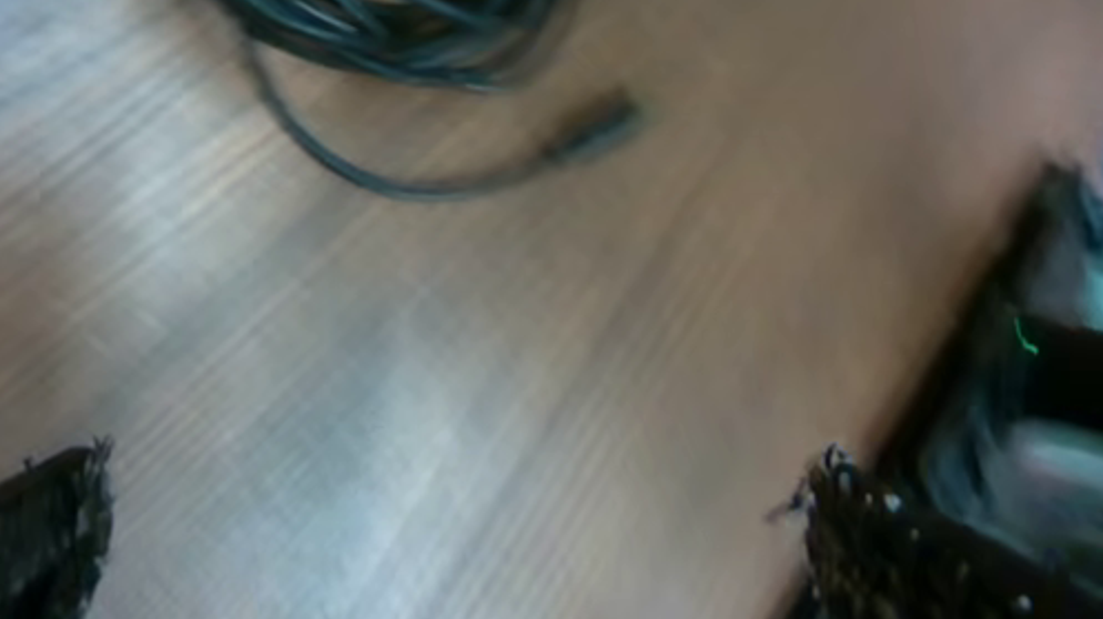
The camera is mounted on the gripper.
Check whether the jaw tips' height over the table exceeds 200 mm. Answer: no
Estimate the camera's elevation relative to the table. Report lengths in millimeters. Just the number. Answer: 202
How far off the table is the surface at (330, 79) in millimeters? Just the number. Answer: 0
